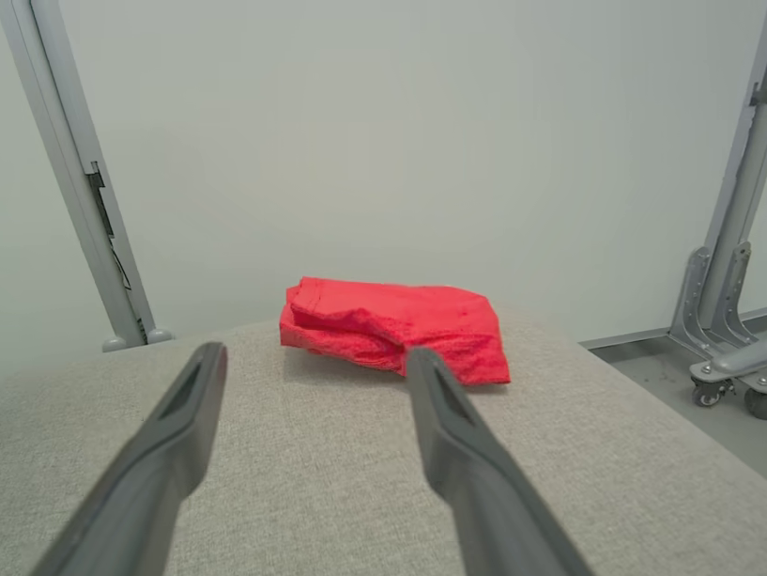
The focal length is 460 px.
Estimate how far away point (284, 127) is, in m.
0.610
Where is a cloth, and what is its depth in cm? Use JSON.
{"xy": [355, 320], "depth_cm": 31.8}
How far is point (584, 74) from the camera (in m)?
0.638
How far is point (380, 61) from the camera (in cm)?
59.3
